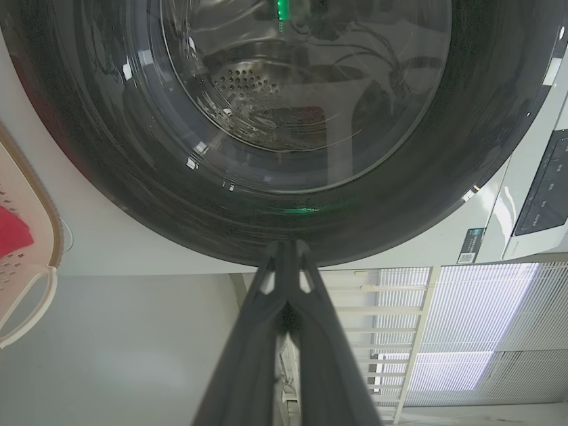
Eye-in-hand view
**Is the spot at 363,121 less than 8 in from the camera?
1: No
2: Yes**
1: No

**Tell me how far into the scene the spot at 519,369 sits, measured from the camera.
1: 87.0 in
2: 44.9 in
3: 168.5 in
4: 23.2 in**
1: 87.0 in

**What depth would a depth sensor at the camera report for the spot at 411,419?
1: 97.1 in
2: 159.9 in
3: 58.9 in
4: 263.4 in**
1: 97.1 in

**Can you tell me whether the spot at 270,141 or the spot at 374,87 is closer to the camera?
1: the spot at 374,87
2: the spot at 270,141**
1: the spot at 374,87

